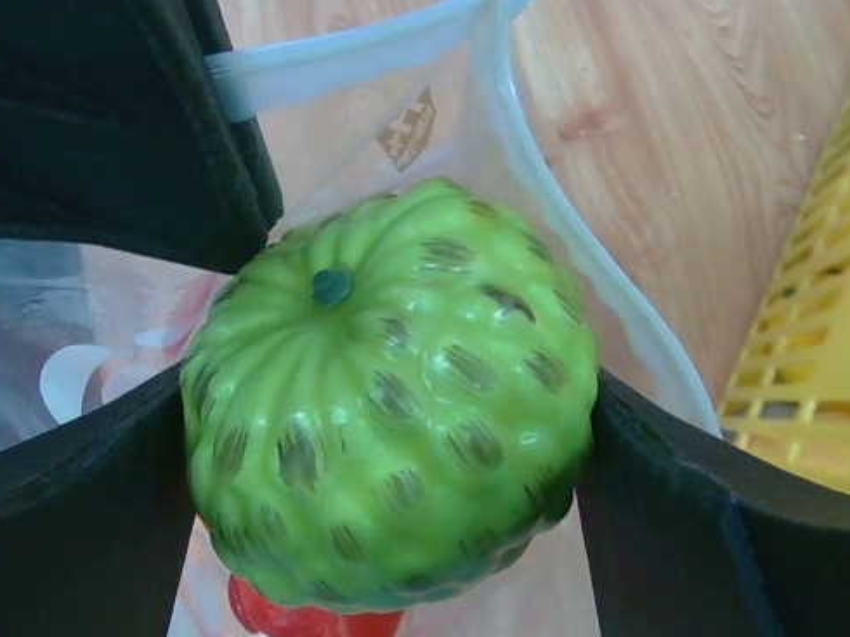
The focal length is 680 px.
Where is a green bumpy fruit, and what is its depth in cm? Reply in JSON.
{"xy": [392, 372], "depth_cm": 9.8}
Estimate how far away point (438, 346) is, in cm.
9.9
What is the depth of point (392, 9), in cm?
38.7
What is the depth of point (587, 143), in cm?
36.9
